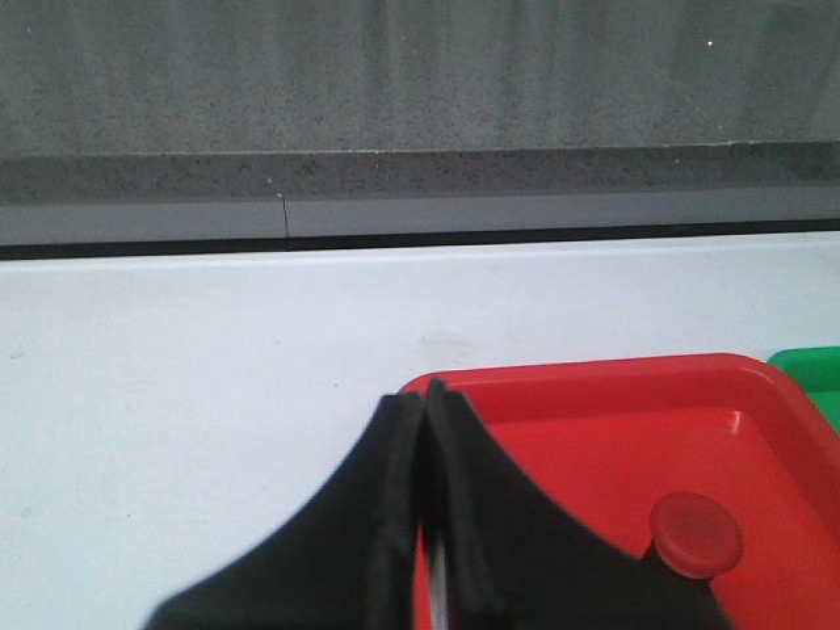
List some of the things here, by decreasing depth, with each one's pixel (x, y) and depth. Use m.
red plastic tray: [605, 440], 0.417 m
red round knob: [693, 534], 0.280 m

